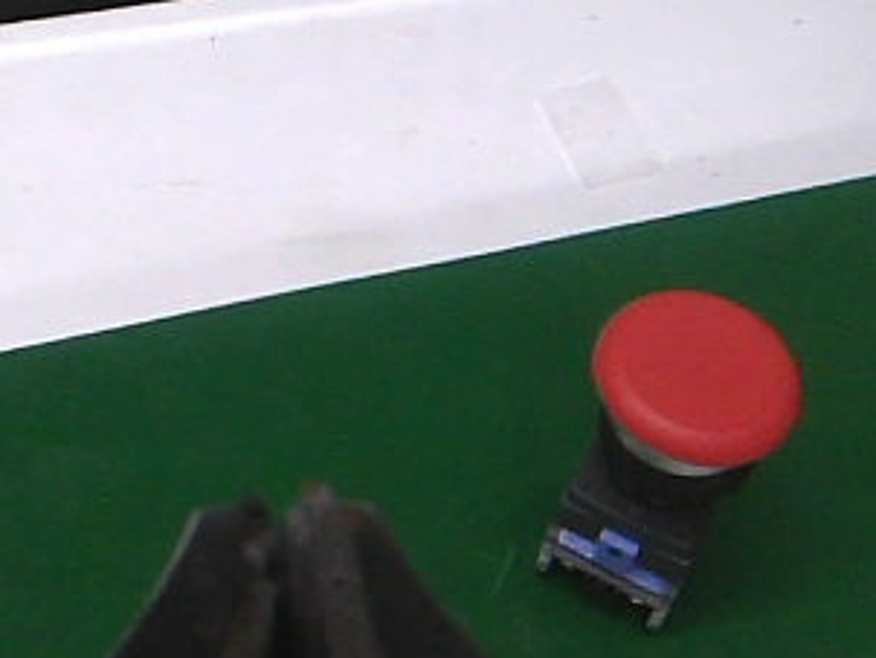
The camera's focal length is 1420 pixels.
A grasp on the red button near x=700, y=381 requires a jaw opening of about 3.6 cm.
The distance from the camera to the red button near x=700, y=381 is 25.3 cm.
